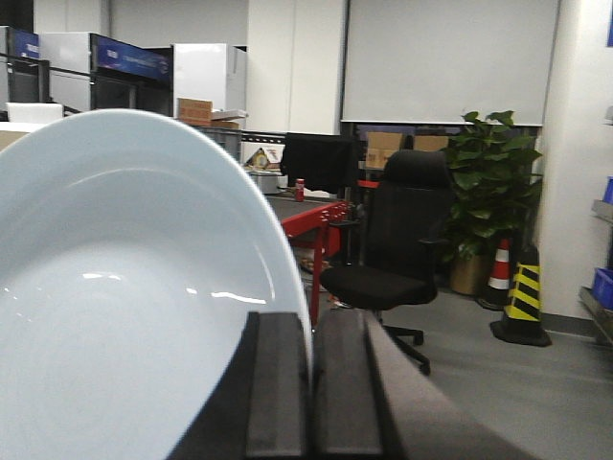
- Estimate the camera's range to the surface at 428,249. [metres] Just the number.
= 2.217
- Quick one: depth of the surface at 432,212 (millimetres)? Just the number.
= 2398
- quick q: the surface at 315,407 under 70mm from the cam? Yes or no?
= no
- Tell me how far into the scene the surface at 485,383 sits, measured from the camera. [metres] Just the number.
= 2.208
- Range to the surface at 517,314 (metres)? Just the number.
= 2.693
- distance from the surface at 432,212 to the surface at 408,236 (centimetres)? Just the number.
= 17.1
